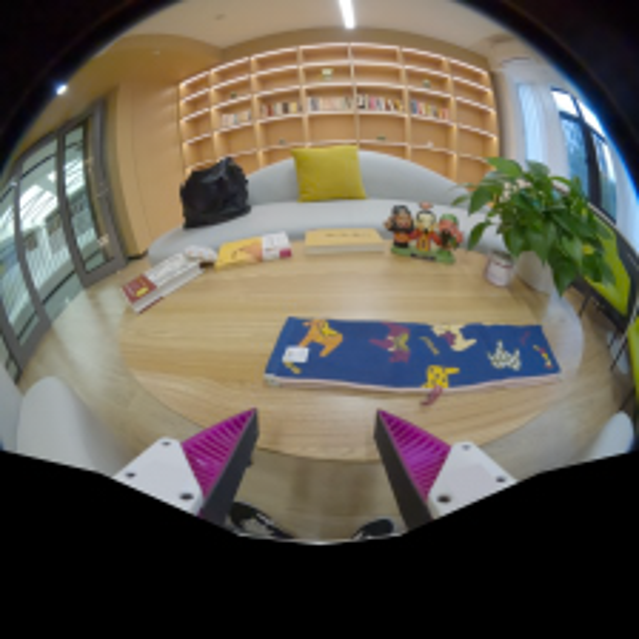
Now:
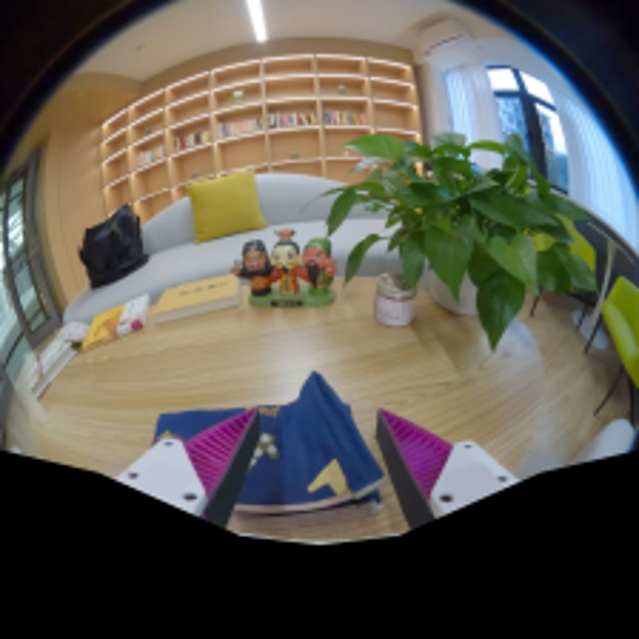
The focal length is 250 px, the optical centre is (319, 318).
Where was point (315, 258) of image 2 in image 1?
[449, 227]
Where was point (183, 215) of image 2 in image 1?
[287, 175]
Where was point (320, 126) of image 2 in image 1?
[408, 115]
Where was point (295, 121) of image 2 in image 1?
[383, 106]
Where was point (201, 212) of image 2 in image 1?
[307, 175]
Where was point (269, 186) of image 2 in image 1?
[370, 163]
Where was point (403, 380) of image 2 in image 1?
[507, 316]
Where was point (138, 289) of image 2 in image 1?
[251, 231]
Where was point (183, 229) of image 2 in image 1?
[286, 188]
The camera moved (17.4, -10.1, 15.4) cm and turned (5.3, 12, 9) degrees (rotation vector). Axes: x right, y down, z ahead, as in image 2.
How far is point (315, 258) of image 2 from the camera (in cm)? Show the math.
In image 1: (449, 227)
Lens distortion: too large to triangulate
Depth ~ 45.2 cm
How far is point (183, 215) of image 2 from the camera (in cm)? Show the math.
In image 1: (287, 175)
Lens distortion: too large to triangulate
Depth ~ 119.3 cm
